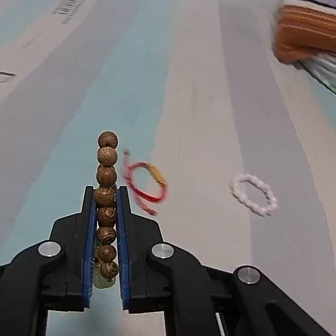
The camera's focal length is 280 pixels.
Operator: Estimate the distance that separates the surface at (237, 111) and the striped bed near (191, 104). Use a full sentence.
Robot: Going straight from the surface at (237, 111) to the striped bed near (191, 104) covers 10.1 centimeters.
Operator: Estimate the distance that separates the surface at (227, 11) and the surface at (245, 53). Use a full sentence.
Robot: Going straight from the surface at (227, 11) to the surface at (245, 53) covers 28.9 centimeters.
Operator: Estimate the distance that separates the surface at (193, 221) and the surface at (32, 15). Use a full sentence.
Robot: Going straight from the surface at (193, 221) to the surface at (32, 15) covers 81.7 centimeters.
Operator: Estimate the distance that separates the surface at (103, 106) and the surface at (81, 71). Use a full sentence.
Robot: Going straight from the surface at (103, 106) to the surface at (81, 71) covers 13.8 centimeters.
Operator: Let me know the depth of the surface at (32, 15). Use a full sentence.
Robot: Seen from the camera, the surface at (32, 15) lies at a depth of 72.6 centimeters.
